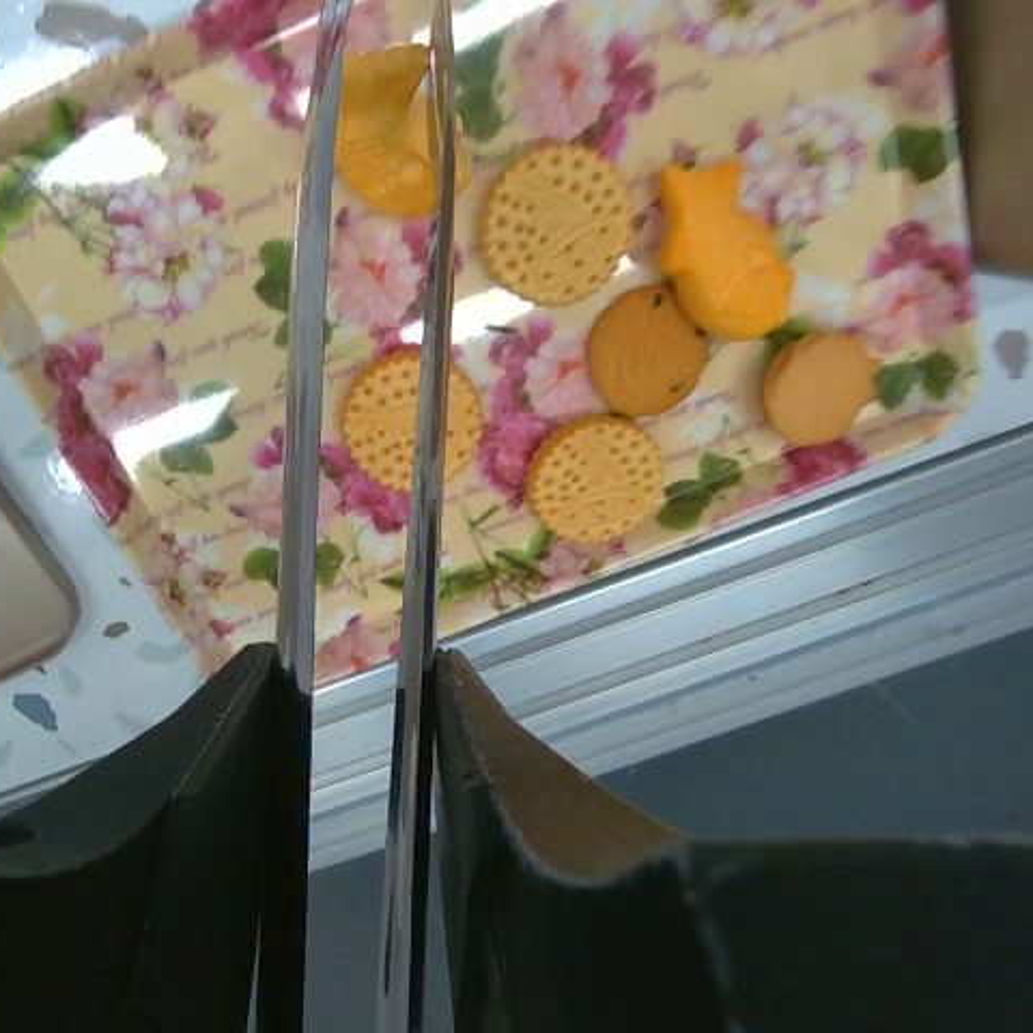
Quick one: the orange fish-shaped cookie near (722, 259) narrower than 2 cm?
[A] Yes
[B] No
B
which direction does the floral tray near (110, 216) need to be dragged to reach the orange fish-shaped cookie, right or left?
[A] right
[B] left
A
